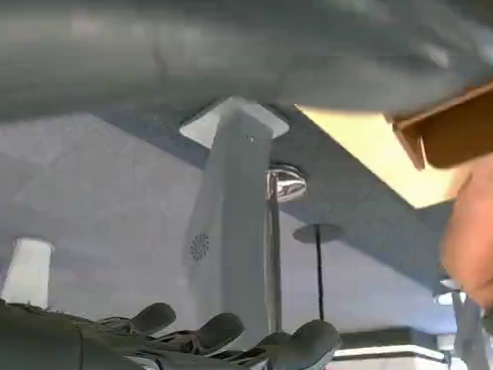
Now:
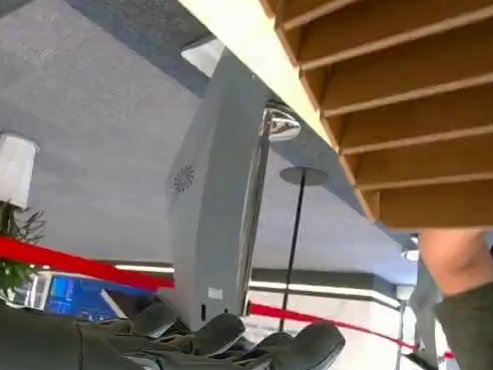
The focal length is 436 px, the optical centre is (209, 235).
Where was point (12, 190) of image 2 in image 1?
[31, 291]
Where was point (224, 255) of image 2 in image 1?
[252, 317]
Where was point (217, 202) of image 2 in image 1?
[236, 263]
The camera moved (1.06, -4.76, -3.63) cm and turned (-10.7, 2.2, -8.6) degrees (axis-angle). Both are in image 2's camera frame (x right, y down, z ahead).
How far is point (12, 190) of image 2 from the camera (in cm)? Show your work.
Same point in image 1: (31, 291)
Lens distortion: small
With the camera's turn undone = (31, 291) rotated by (10.7, -2.2, 8.6) degrees = (11, 181)
Parallax in y = 181 - 190 = -9 px, too small to triangulate
Estimated depth: about 265.5 cm
